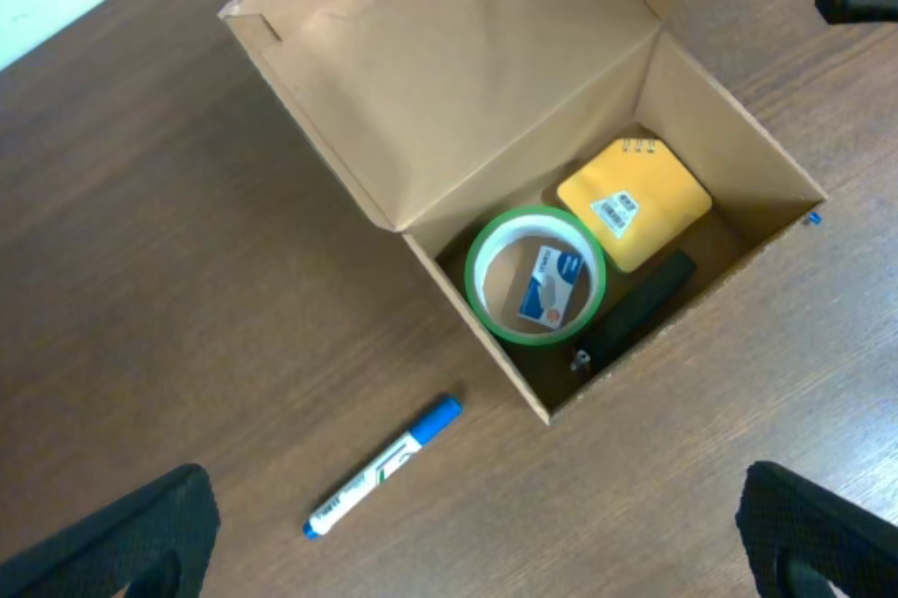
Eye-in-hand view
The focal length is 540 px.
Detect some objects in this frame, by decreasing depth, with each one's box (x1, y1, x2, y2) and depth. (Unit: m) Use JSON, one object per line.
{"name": "yellow notepad", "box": [557, 140, 712, 272], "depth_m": 0.377}
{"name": "blue and white eraser", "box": [519, 246, 584, 331], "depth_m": 0.372}
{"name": "blue whiteboard marker", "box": [304, 395, 462, 540], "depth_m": 0.371}
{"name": "green tape roll", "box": [466, 206, 605, 346], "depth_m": 0.356}
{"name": "cardboard box", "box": [221, 0, 825, 422], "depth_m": 0.305}

